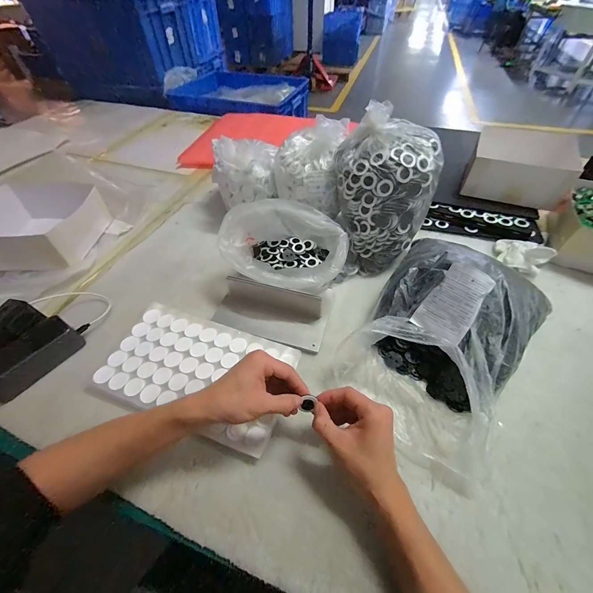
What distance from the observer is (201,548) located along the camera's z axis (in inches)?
12.46

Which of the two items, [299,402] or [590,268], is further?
[590,268]

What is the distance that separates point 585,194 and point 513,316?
17.31 inches

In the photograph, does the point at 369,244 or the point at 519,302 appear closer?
the point at 519,302

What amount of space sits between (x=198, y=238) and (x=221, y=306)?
0.227 meters

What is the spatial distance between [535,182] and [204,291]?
29.60 inches

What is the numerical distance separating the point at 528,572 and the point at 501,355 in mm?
234

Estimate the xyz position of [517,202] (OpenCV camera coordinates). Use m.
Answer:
(0.521, -0.223, 0.654)

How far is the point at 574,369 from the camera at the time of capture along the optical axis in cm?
44.0

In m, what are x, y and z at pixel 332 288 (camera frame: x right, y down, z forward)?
(0.070, -0.015, 0.541)

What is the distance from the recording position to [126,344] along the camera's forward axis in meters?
0.454

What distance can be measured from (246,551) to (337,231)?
1.435 ft

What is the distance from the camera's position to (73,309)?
1.681ft

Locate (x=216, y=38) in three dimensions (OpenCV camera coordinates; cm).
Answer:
(-44.1, -141.9, 152.4)

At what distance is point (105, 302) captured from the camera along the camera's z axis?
20.27 inches

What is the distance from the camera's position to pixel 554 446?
0.380 metres

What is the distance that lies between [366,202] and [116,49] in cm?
134.3

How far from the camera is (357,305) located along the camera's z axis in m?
0.522

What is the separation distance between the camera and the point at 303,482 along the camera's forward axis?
351 millimetres

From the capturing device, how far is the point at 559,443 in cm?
38.1

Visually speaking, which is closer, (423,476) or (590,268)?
(423,476)

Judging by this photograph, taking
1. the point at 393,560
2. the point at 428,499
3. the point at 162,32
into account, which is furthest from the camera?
the point at 162,32

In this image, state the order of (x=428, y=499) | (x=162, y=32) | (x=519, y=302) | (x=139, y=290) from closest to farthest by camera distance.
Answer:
(x=428, y=499) < (x=519, y=302) < (x=139, y=290) < (x=162, y=32)
